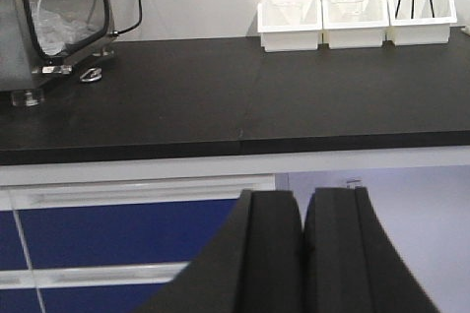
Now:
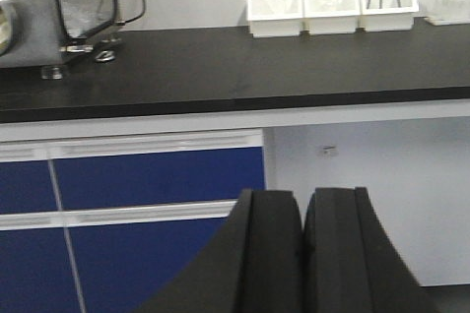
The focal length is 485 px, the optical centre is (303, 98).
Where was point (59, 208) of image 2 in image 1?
[28, 266]
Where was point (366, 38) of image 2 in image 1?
[395, 54]
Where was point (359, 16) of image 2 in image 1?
[386, 27]
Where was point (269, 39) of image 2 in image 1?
[283, 54]
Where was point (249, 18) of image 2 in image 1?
[260, 29]
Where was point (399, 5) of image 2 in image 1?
[433, 15]
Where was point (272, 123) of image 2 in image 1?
[287, 169]
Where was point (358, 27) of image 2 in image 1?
[385, 39]
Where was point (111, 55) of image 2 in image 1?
[99, 74]
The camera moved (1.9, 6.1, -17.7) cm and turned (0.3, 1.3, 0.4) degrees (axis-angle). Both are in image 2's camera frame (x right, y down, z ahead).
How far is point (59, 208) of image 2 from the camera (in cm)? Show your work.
Match in image 1: (28, 266)
Lens distortion: small
Without the rotation = (28, 266) rotated by (-0.3, -1.3, -0.4) degrees = (14, 273)
Shift in y = 273 - 208 = 65 px
Pixels from centre = 273 - 98 = 175 px
Depth = (focal length * move down - pixels from centre * move ahead) / shift = (485 * 6.1 - 175 * (-17.7)) / 65 = (2958.5 - (-3097.5)) / 65 = 6056 / 65 = 93.2 cm
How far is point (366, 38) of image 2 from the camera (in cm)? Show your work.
Match in image 1: (395, 54)
Lens distortion: small
Without the rotation = (395, 54) rotated by (-0.3, -1.3, -0.4) degrees = (383, 56)
Shift in y = 56 - 38 = 18 px
Pixels from centre = 56 - 98 = -42 px
Depth = (focal length * move down - pixels from centre * move ahead) / shift = (485 * 6.1 - (-42) * (-17.7)) / 18 = (2958.5 - 743.4) / 18 = 2215.1 / 18 = 123.1 cm
